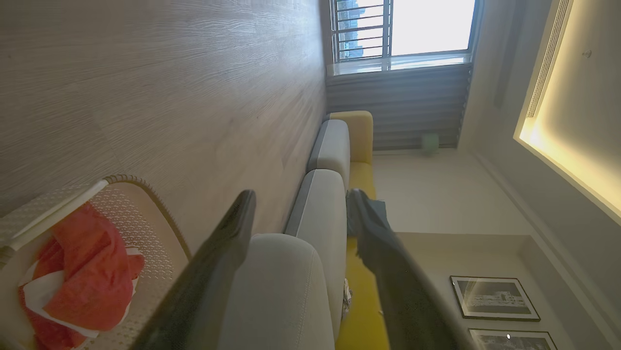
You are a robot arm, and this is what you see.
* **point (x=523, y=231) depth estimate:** 237 cm.
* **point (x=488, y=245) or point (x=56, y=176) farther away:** Point (x=488, y=245).
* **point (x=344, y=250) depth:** 166 cm.
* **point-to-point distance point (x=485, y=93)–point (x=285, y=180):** 346 cm.
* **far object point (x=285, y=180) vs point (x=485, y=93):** Point (x=485, y=93).
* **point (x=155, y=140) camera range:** 56 cm.
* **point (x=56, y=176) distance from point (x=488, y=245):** 320 cm.
